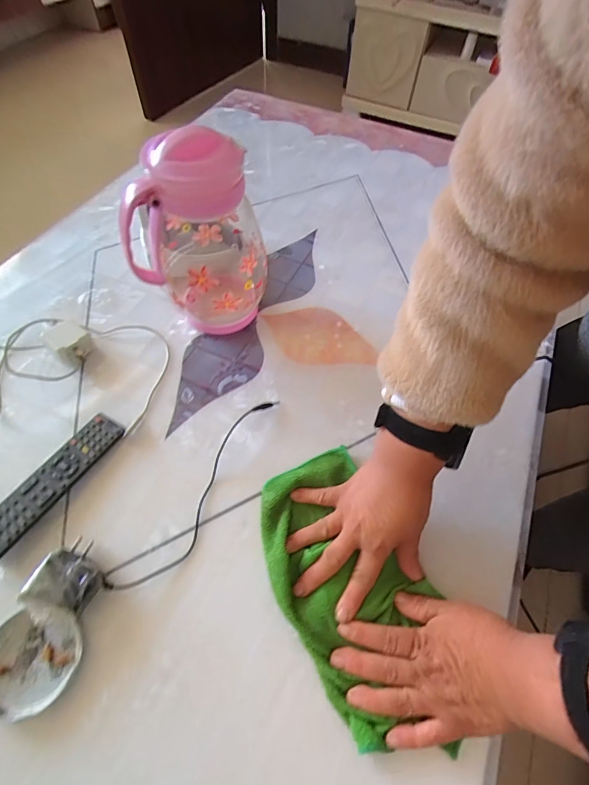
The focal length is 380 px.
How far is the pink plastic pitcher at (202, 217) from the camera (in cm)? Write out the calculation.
Endpoints: (175, 128), (223, 334)
True size ≈ 26.0 cm
Apparent size = √((223 − 175)² + (334 − 128)²) = 212 px
Depth = focal length × true size ÷ apparent size = 380 × 26.0 ÷ 212 = 46.6 cm
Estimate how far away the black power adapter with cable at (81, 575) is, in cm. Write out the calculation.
Endpoints: (24, 587), (278, 403)
True size ≈ 32.7 cm
Apparent size = √((278 − 24)² + (587 − 403)²) = 314 px
Depth = focal length × true size ÷ apparent size = 380 × 32.7 ÷ 314 = 39.6 cm
